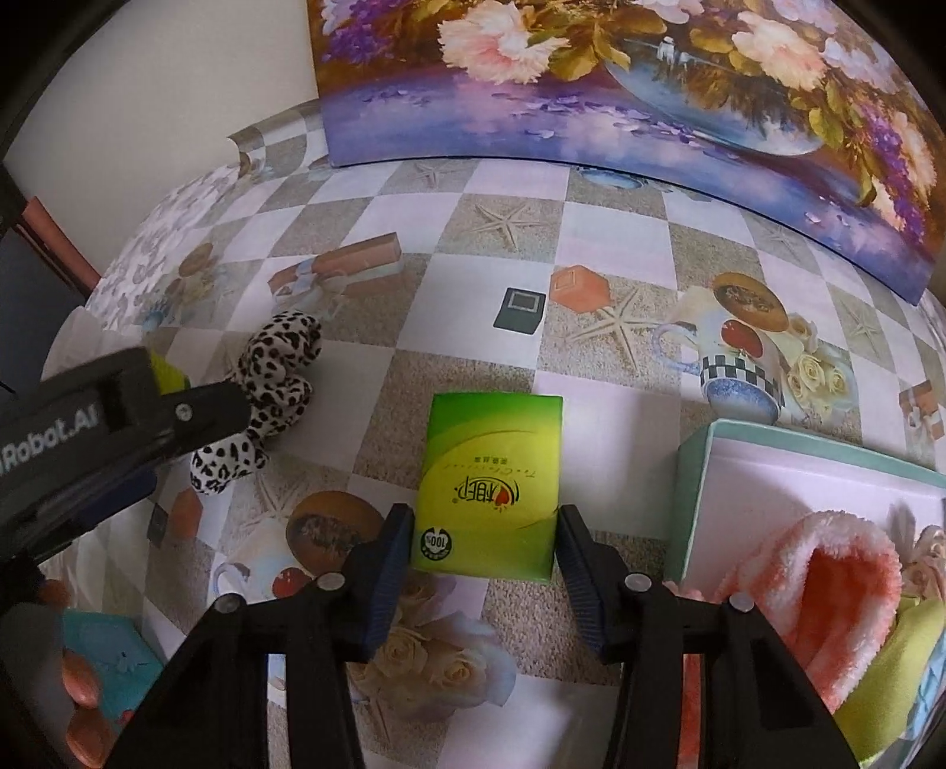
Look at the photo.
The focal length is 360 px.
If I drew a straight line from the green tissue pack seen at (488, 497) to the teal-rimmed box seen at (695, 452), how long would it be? My estimate is 7.5 cm.
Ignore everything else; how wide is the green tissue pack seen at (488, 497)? I'd estimate 4.5 cm.
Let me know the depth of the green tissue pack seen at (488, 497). Looks like 11.3 cm.
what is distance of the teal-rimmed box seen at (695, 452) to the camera The camera is 11.2 cm from the teal-rimmed box seen at (695, 452).
